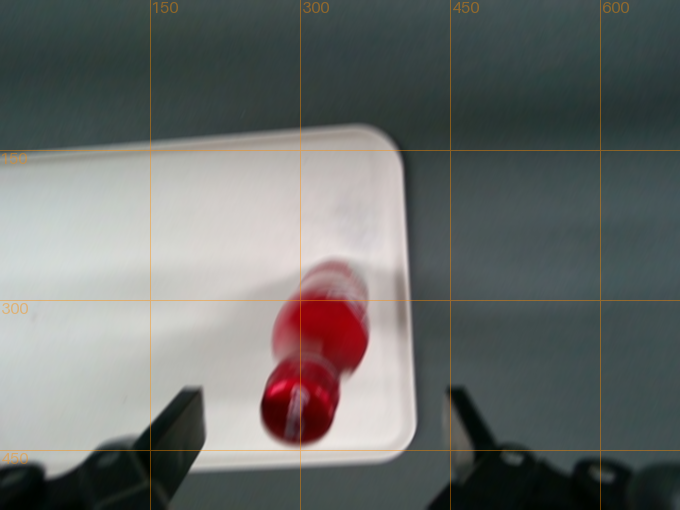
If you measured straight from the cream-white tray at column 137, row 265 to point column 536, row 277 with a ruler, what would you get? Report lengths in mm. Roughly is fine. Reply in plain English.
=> Measured point to point, the cream-white tray at column 137, row 265 and point column 536, row 277 are 314 millimeters apart.
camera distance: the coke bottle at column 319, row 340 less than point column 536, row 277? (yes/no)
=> yes
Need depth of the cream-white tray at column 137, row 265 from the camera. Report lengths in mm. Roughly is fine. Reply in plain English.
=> The camera sees the cream-white tray at column 137, row 265 at a depth of 322 millimeters.
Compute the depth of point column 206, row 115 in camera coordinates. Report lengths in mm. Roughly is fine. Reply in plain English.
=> The camera's distance to point column 206, row 115 comes out to 306 millimeters.
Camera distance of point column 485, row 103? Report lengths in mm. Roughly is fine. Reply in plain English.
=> Measured from the camera, point column 485, row 103 is 301 millimeters away.
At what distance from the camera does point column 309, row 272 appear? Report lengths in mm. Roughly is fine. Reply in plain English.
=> From the viewpoint of this photo, point column 309, row 272 is 311 millimeters away.
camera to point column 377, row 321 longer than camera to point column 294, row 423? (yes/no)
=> yes
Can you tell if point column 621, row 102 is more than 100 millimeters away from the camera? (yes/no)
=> yes
